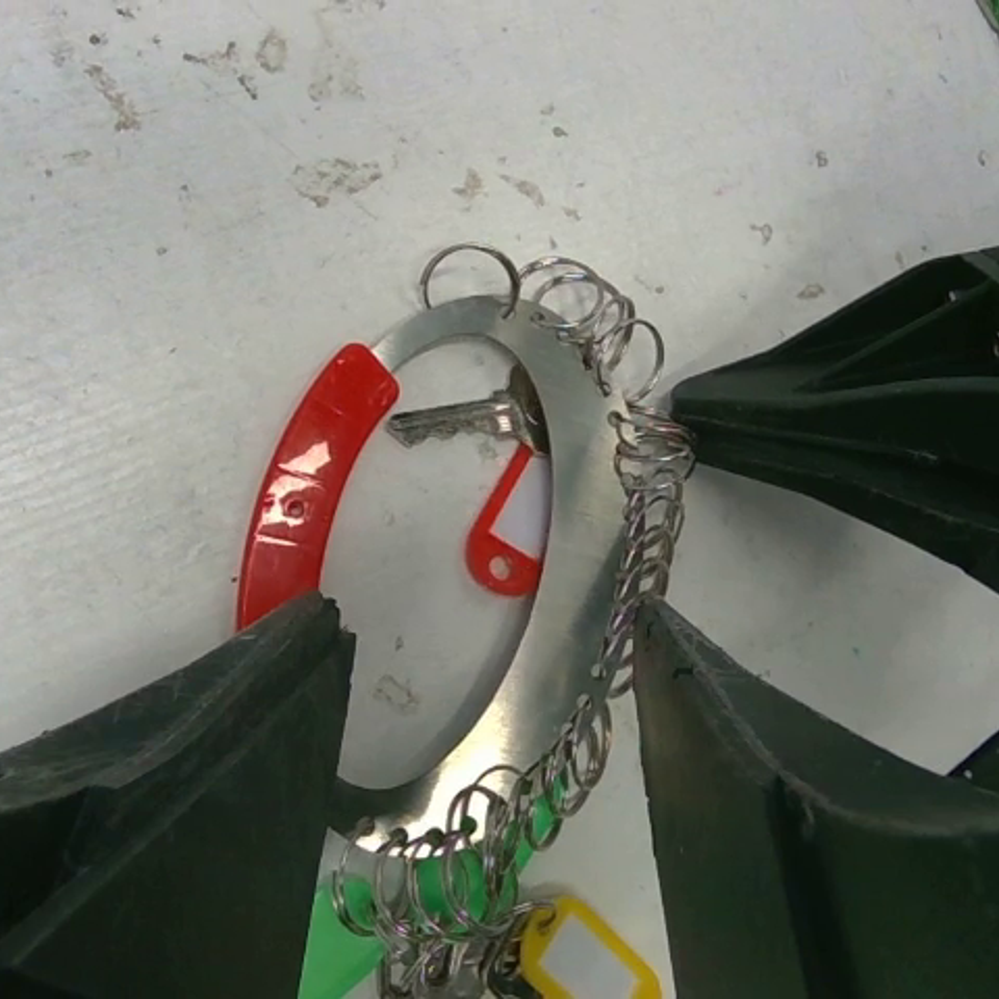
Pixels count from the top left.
Taking the red plastic segment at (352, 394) as the reference point, is the yellow-tagged key to the right or to the left in the picture?
Answer: right
Considering only the image's vertical axis, to reach the red plastic segment, which way does the yellow-tagged key need to move?
Answer: up
Is the gripper's fingertip position past the red plastic segment after moving 3 cm forward? Write 1 for yes and 0 for no.
Answer: 0
